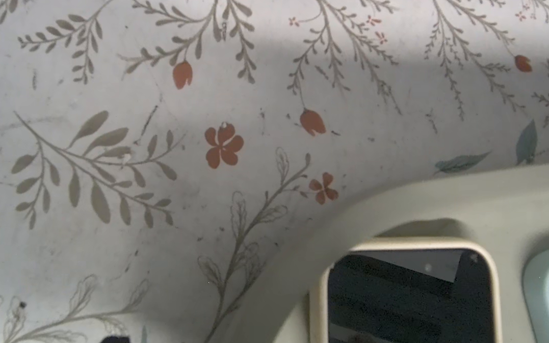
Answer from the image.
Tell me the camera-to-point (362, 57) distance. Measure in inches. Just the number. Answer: 6
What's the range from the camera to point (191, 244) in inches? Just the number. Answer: 5
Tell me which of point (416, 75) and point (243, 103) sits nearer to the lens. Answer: point (243, 103)
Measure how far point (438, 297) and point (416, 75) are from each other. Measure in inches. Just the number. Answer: 3
